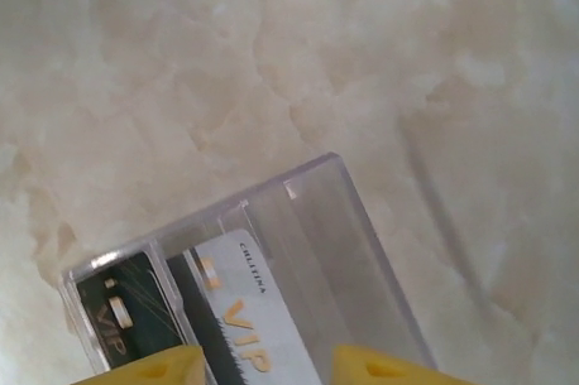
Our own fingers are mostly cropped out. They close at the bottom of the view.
fingertips to the dark credit card located at <121, 311> (mm) ... 107
the tray located at <354, 216> lateral position vs fingertips (mm) ... 40 right
the tray located at <354, 216> ahead of fingertips along the approach axis (mm) ... 125
end effector lateral offset to the pale grey VIP card located at <254, 342> (mm) ... 4 left
axial distance tip to the pale grey VIP card located at <254, 342> (mm) ... 60
